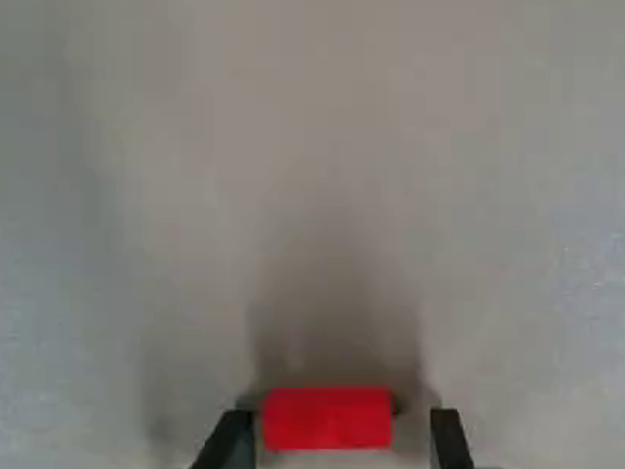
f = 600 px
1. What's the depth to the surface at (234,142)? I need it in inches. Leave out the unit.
6.1
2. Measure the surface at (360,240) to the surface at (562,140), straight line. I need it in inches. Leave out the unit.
2.3
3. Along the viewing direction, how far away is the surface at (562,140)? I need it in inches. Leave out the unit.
5.8
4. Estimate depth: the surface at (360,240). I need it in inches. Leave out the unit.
6.1
